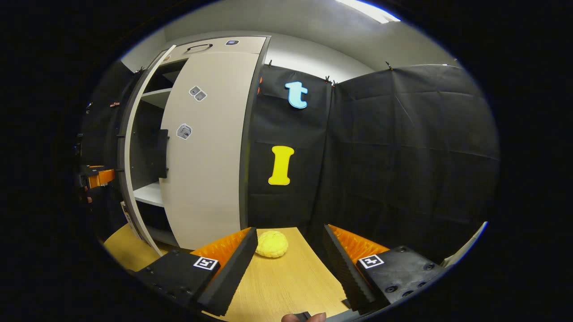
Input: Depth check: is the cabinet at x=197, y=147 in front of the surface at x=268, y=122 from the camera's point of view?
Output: yes
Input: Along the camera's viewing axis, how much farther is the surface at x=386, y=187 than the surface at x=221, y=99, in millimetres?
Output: Roughly 360 mm.
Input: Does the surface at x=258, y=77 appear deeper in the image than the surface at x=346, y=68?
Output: no
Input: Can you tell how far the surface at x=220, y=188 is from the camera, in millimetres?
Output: 347 mm or so.
